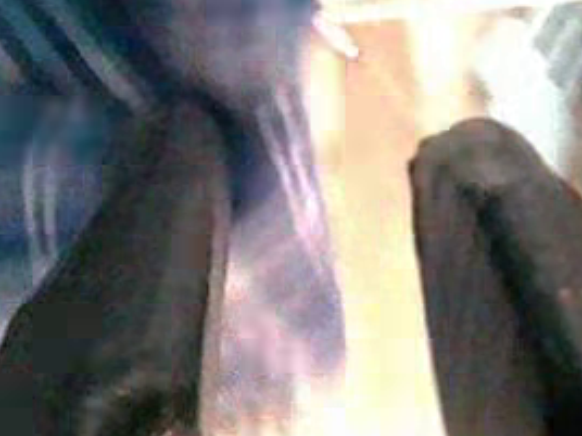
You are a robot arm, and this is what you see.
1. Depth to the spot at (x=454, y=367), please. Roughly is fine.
86 millimetres
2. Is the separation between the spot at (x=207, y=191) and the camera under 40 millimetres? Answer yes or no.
no
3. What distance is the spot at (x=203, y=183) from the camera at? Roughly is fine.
82 millimetres
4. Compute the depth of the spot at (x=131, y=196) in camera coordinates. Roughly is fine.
77 millimetres
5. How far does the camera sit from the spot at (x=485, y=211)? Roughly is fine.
78 millimetres
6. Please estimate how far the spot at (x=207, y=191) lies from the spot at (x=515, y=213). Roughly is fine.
27 millimetres
